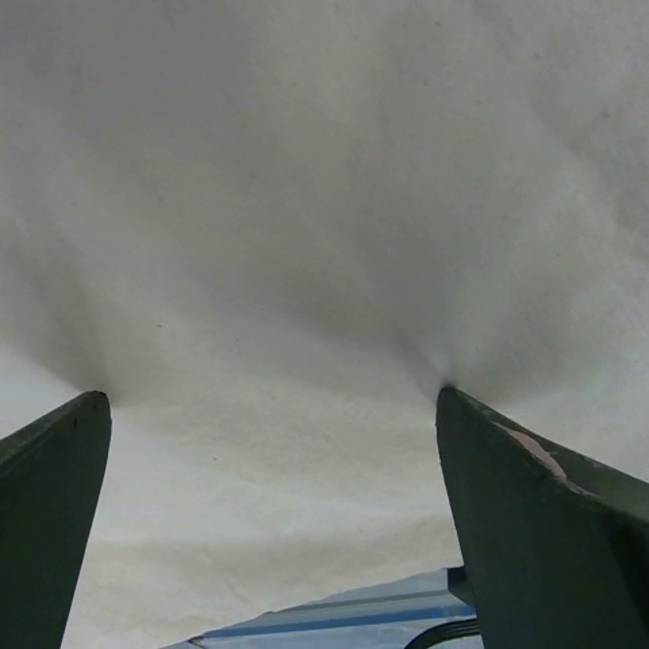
1. is it lined up with the cloth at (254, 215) within 0.03 m or not
No
2. Depth estimate for the cloth, please. [m] Digits only.
0.112
